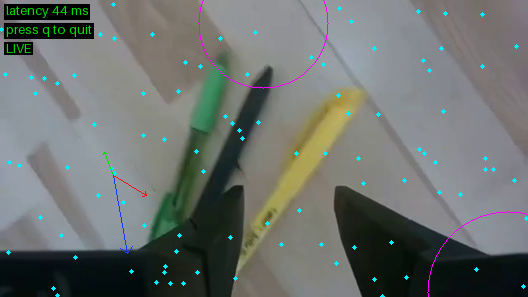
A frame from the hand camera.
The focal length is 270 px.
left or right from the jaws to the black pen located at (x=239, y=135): Left
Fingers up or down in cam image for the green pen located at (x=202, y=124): Up
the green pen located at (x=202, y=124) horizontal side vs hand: Left
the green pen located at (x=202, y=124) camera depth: 135 mm
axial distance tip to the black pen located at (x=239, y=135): 34 mm
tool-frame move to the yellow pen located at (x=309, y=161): Right: 11 mm, up: 5 mm, forward: 25 mm
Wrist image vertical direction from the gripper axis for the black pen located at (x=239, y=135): Up
